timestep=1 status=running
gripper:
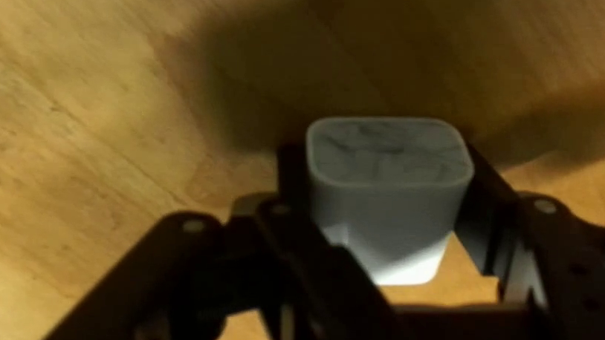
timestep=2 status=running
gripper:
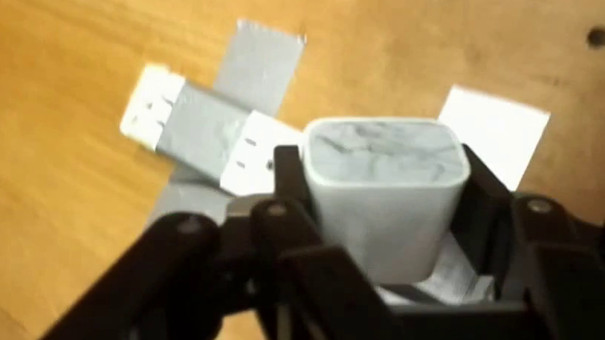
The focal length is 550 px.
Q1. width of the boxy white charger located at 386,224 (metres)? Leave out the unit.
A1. 0.038

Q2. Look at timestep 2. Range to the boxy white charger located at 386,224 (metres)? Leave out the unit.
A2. 0.147

